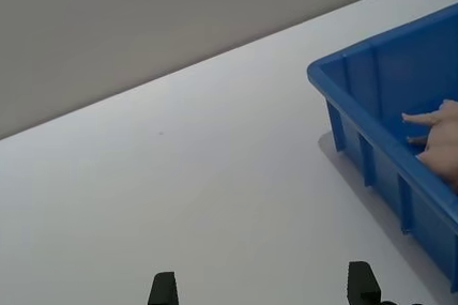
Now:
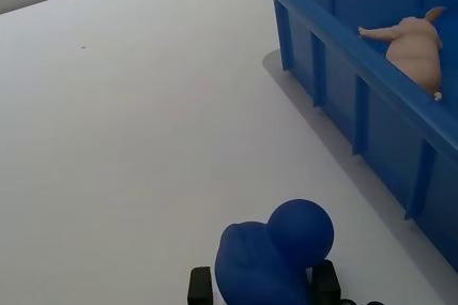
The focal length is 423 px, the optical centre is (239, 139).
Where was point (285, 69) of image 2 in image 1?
[338, 149]
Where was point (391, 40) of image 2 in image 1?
[431, 124]
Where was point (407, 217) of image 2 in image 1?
[453, 291]
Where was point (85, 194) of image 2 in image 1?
[171, 267]
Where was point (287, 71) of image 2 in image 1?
[340, 151]
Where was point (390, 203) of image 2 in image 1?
[437, 277]
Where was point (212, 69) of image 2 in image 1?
[274, 150]
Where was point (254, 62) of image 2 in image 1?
[310, 143]
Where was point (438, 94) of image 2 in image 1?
out of view
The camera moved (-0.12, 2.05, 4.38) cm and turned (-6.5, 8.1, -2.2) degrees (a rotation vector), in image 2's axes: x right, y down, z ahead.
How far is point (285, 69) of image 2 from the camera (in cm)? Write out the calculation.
In image 1: (338, 149)
Lens distortion: small
Corrected for the turn = (338, 149) rotated by (6.5, -8.1, 2.2) degrees = (277, 104)
Disparity in y = 104 - 69 = 35 px
Pixels from centre = 104 - 139 = -35 px
Depth = (focal length * move down - pixels from centre * move ahead) / disparity = (423 * 2.05 - (-35) * 4.38) / 35 = (867.15 - (-153.3)) / 35 = 1020.45 / 35 = 29.2 cm
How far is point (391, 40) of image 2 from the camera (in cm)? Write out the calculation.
In image 1: (431, 124)
Lens distortion: small
Corrected for the turn = (431, 124) rotated by (6.5, -8.1, 2.2) degrees = (365, 84)
Disparity in y = 84 - 40 = 44 px
Pixels from centre = 84 - 139 = -55 px
Depth = (focal length * move down - pixels from centre * move ahead) / disparity = (423 * 2.05 - (-55) * 4.38) / 44 = (867.15 - (-240.9)) / 44 = 1108.05 / 44 = 25.2 cm
